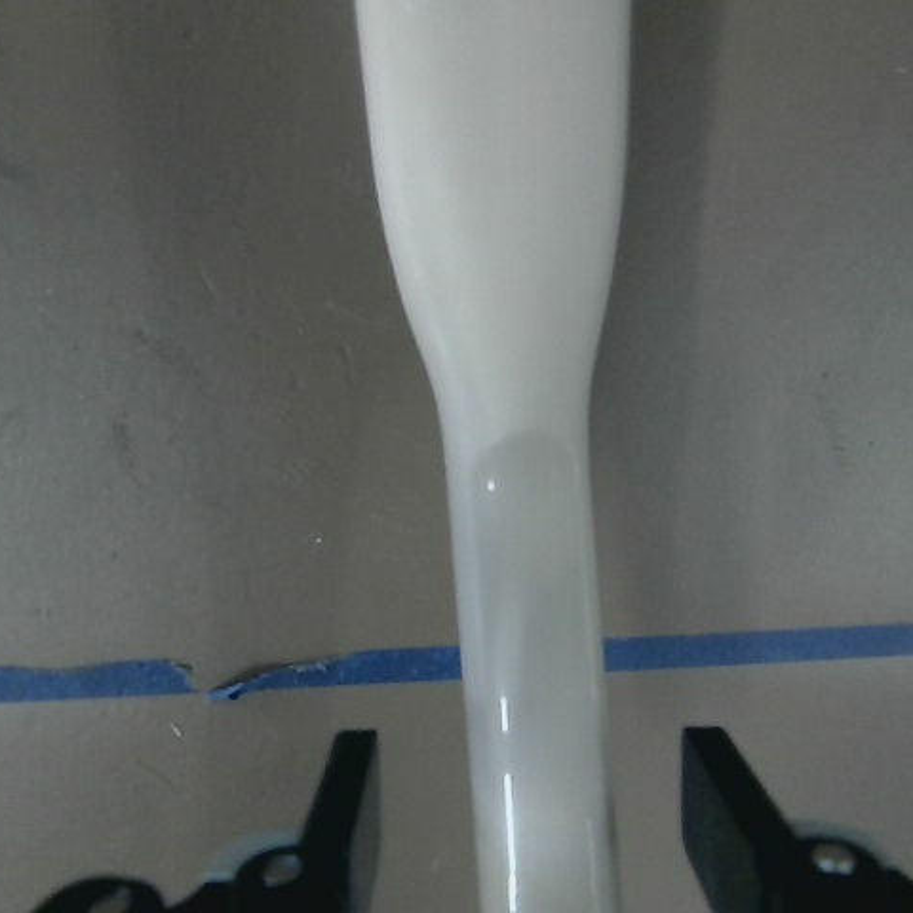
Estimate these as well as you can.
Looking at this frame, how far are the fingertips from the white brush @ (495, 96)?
Around 11.6 centimetres.
